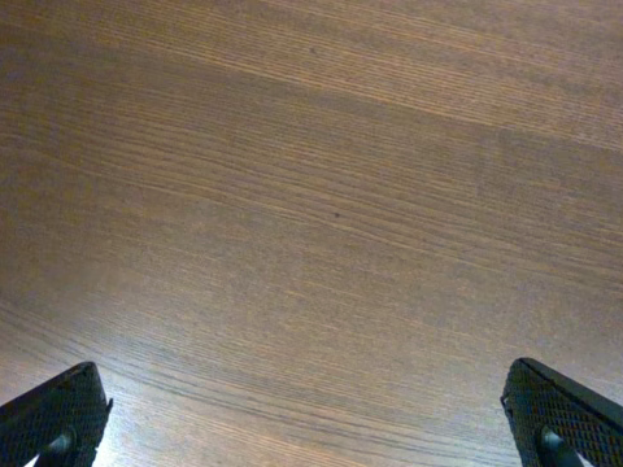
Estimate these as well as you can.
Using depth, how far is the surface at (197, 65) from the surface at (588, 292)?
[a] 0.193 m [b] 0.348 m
b
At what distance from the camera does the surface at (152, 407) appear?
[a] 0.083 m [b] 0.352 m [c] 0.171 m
b
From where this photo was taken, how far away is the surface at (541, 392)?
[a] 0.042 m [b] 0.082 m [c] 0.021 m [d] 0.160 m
b
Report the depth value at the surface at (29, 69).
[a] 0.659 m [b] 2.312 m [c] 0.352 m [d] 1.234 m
c
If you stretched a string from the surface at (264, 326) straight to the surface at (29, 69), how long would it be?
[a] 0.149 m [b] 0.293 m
b
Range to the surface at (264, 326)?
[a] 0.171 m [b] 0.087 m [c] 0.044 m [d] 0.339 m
d
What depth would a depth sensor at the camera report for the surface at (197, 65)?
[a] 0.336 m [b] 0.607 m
a
